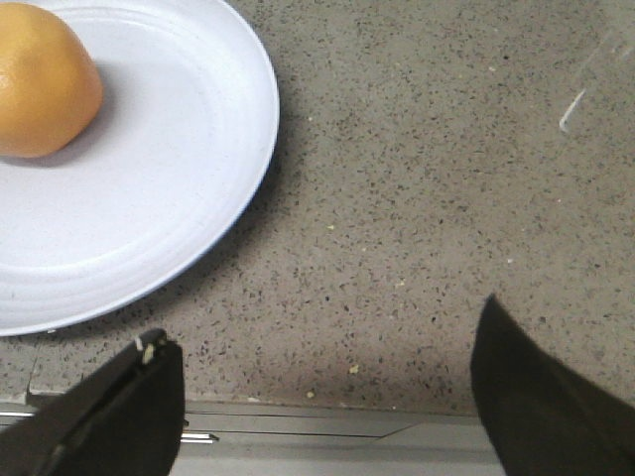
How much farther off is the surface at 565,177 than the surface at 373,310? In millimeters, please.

40

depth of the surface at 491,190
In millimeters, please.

268

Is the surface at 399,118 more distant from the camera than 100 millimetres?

yes

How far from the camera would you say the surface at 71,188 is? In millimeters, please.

256

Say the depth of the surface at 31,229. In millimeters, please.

245

